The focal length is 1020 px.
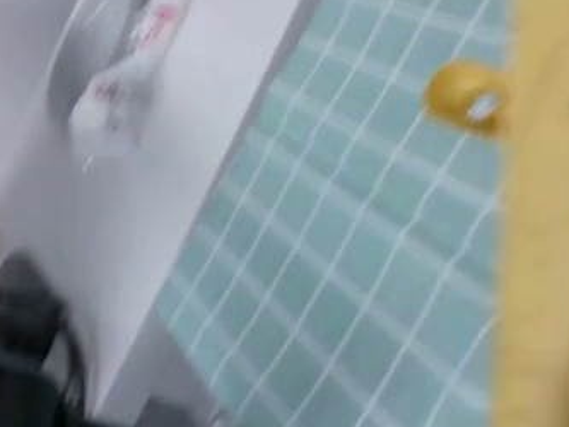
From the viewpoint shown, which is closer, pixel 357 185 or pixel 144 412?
pixel 357 185

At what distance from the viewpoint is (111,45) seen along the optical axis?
101.6 centimetres

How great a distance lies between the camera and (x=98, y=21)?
1075 millimetres

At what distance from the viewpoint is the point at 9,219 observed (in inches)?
42.17

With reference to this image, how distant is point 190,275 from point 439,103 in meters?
0.291

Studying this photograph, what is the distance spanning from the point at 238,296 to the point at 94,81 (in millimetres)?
412

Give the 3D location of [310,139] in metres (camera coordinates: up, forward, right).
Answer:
(0.047, 0.648, 0.016)

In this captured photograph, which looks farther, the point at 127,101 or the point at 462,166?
the point at 127,101

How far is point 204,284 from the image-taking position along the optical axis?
683mm

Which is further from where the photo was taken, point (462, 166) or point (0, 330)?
point (0, 330)

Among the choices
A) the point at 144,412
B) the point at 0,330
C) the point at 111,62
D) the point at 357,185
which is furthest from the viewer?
the point at 111,62

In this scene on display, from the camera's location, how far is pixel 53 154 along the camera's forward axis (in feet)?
3.388

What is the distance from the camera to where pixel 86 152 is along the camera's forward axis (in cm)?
95.8

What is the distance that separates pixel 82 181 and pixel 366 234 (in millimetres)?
445

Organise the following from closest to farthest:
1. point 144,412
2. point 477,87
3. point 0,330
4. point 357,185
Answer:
1. point 477,87
2. point 357,185
3. point 144,412
4. point 0,330

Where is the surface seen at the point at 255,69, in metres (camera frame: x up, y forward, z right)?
(0.103, 0.745, -0.021)

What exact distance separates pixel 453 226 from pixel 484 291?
0.156 ft

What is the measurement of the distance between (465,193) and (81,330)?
1.345 feet

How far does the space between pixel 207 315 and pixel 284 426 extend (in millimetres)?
134

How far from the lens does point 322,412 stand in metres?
0.527

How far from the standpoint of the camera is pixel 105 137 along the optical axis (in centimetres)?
93.7

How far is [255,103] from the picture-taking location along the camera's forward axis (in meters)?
0.727

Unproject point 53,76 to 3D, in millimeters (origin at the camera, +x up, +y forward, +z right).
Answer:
(148, 1126, -248)
